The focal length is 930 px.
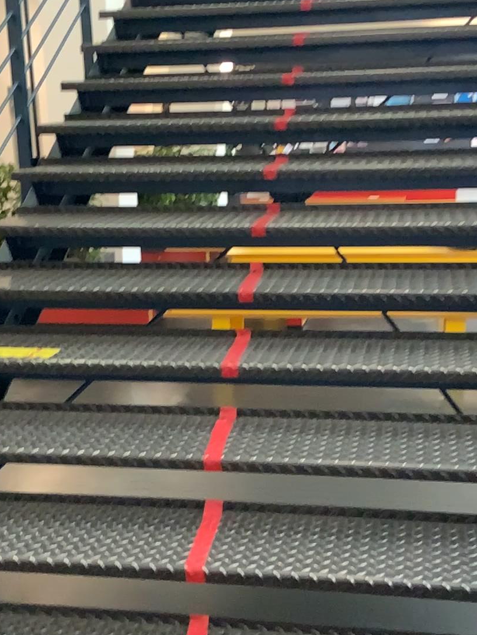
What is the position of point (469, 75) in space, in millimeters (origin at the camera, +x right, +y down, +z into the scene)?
(977, -1026, 3947)

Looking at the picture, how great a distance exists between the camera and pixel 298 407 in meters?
2.62

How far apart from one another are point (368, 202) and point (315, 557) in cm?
138

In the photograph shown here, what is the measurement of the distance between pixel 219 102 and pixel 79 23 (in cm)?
86

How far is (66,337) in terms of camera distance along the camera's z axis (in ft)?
10.0

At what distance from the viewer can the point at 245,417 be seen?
104 inches

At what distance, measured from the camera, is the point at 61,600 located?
93.2 inches

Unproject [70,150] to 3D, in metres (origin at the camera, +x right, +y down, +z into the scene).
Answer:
(-0.68, -0.68, 3.80)

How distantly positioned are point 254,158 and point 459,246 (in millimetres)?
949

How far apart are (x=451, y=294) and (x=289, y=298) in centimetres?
51

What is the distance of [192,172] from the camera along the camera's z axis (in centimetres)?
349

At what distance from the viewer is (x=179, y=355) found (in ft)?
9.51

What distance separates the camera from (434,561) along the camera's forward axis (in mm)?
2214

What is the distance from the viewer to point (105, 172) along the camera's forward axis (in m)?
3.55

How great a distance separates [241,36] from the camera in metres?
4.37

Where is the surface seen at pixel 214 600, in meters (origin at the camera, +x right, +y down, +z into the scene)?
(-0.06, 0.69, 2.26)
